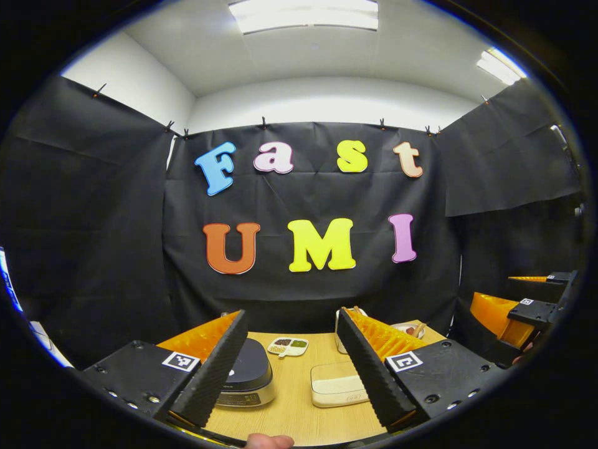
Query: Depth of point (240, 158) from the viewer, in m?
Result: Relative to the camera, point (240, 158) sits at a depth of 1.076 metres.
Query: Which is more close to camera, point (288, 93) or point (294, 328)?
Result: Point (288, 93) and point (294, 328) differ in depth, and the closer of them is point (294, 328).
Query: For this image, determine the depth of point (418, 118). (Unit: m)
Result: The distance between the lens and point (418, 118) is 1.179 metres.
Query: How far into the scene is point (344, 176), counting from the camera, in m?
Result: Along the camera's viewing axis, point (344, 176) is 1.040 metres out.
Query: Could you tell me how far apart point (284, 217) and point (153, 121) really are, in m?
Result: The distance of point (284, 217) from point (153, 121) is about 1.091 metres.
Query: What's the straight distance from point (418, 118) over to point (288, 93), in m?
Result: Measured in 3D, the distance from point (418, 118) to point (288, 93) is 1.117 metres.
